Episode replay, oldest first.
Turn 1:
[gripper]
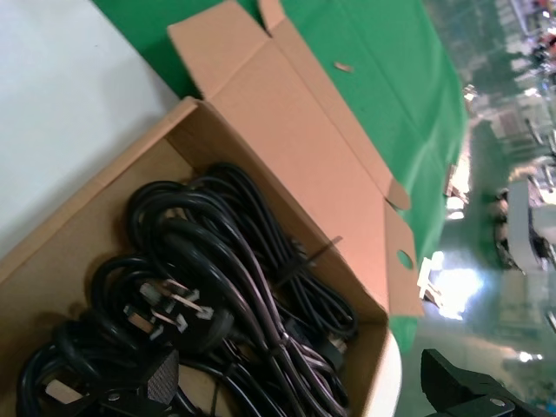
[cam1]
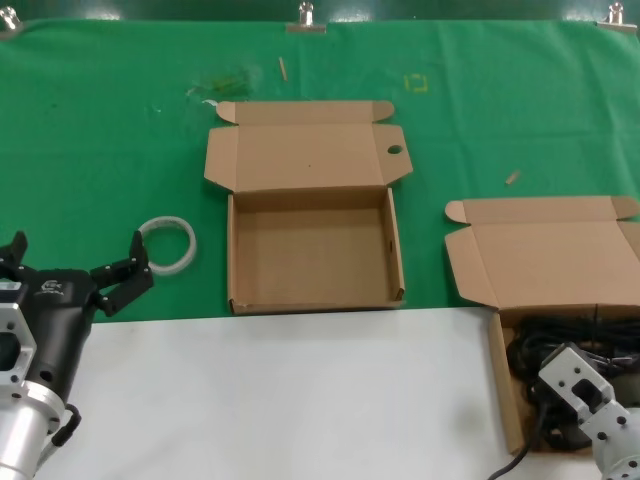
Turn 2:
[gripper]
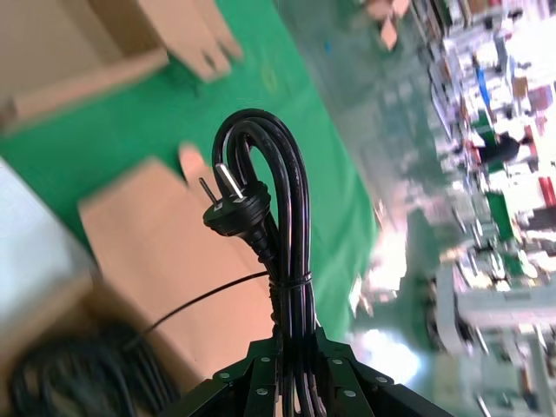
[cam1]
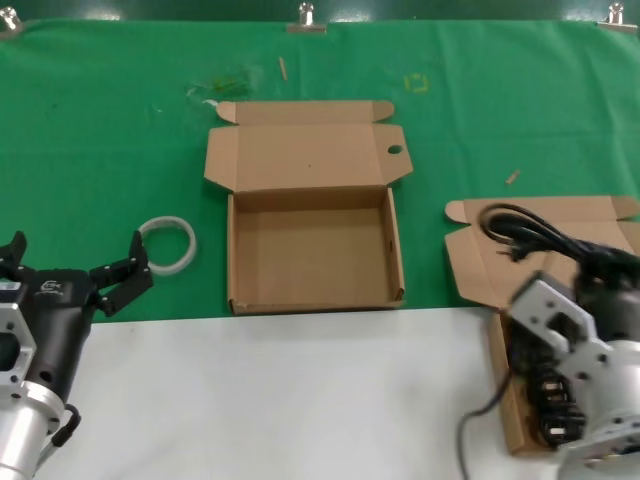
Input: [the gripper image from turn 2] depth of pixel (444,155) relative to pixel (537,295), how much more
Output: 292.9 centimetres
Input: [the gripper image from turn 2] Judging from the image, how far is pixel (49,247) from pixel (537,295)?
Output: 337.8 centimetres
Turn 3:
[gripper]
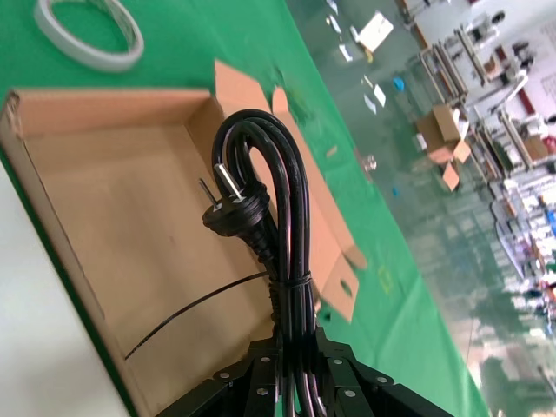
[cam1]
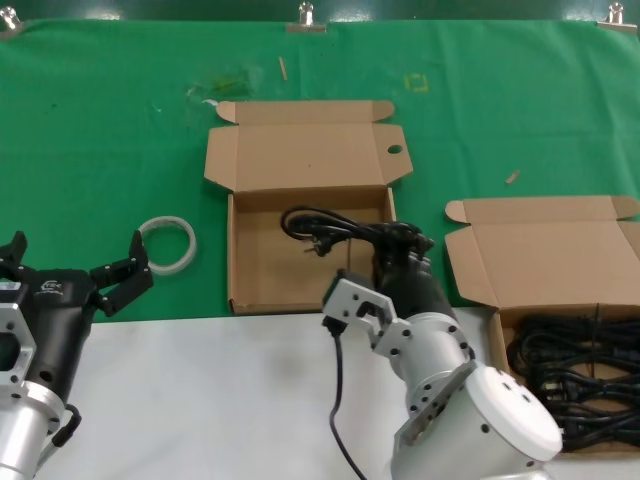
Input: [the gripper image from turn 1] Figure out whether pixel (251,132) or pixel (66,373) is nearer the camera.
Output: pixel (66,373)
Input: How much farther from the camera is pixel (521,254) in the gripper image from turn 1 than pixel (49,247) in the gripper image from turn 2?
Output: 252.8 centimetres
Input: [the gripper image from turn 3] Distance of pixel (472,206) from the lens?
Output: 497.1 centimetres
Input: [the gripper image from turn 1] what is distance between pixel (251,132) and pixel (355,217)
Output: 14.0 centimetres
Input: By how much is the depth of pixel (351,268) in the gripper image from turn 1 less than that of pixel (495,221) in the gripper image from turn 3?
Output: 545.9 centimetres
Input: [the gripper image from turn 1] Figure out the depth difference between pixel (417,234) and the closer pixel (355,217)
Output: 15.9 centimetres
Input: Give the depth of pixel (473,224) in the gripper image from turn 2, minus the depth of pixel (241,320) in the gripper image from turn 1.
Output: 536.0 centimetres
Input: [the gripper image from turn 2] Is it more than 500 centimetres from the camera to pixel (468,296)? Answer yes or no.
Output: no
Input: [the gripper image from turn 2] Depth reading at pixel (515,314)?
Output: 275.3 centimetres
